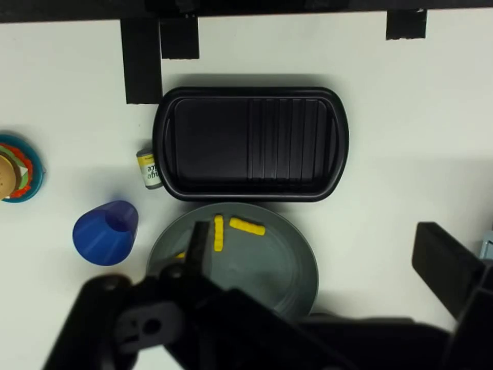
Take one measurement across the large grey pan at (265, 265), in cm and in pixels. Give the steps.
Physical size ≈ 22.9 cm
Edge pixels: (168, 226), (318, 278)
Apparent size = sqrt((318 - 168)^2 + (278 - 226)^2) = 159 px
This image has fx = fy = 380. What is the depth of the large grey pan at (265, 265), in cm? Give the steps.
Distance = focal length * physical size / apparent size = 380 * 22.9 / 159 = 54.7 cm
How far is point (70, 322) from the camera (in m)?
0.09
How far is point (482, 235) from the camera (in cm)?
56.2
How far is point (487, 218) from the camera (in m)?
0.56
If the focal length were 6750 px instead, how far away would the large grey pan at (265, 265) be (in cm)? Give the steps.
Distance = focal length * physical size / apparent size = 6750 * 22.9 / 159 = 972.2 cm
